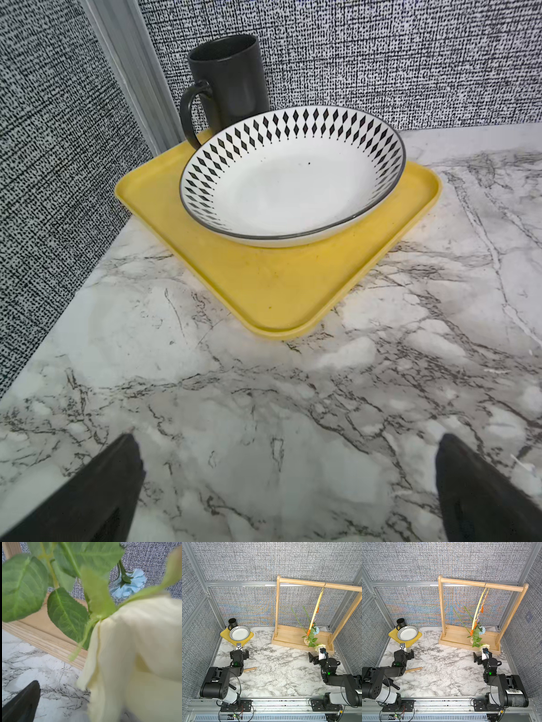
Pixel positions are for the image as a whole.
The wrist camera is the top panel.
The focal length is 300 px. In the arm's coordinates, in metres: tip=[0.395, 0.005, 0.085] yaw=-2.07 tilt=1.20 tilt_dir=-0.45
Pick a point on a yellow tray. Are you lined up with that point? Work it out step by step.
Yellow tray: at (283, 290)
Going straight down, the gripper lands at: (300, 490)
Gap right in the image ≈ -0.007 m
Gap up in the image ≈ 0.118 m
Image right, in the arm's axes = (cos(yaw), sin(yaw)) = (cos(-2.07), sin(-2.07)) = (-0.479, -0.878)
Image up, in the arm's axes = (-sin(yaw), cos(yaw)) = (0.878, -0.479)
Move = gap right × image right + gap up × image up = -0.007 × (-0.479, -0.878) + 0.118 × (0.878, -0.479) = (0.107, -0.050) m
Target = tip + move = (0.395, 0.005) + (0.107, -0.050) = (0.502, -0.045) m
Length of the move = √(0.107² + (-0.050)²) = 0.118 m
Lined up (within 0.02 m)? 0.118 ≥ 0.02, so no
